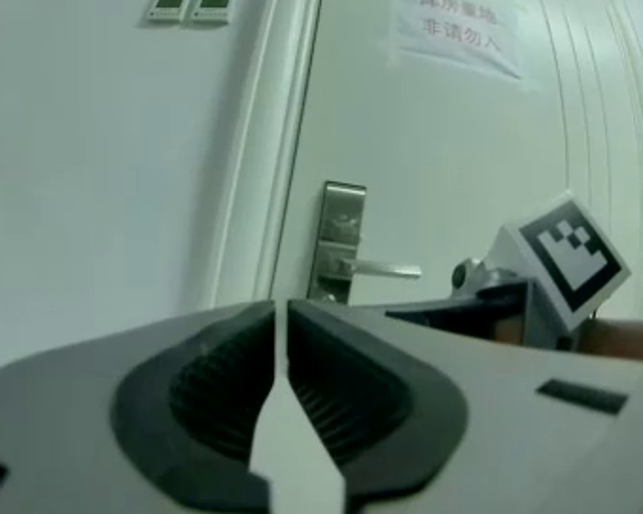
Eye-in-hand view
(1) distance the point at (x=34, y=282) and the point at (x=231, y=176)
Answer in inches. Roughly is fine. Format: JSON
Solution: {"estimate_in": 20}
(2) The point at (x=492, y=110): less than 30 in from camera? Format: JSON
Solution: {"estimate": true}
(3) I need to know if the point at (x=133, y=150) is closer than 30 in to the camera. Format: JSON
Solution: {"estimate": true}
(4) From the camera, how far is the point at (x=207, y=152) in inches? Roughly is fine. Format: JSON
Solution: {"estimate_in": 17}
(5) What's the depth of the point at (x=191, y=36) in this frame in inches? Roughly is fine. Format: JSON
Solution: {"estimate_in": 16}
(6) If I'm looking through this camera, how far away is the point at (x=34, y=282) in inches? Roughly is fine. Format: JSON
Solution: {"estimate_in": 18}
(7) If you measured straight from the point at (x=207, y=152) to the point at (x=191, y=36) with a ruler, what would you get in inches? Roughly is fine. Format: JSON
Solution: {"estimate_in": 10}
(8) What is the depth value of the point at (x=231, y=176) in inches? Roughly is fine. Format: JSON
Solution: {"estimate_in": 17}
